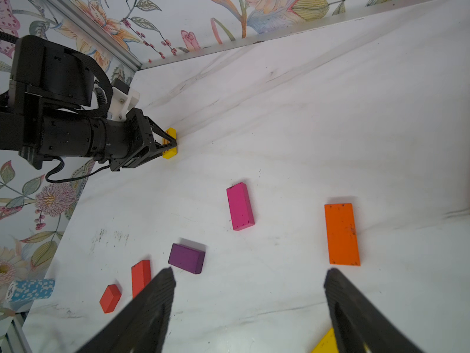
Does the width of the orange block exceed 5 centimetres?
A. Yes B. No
B.
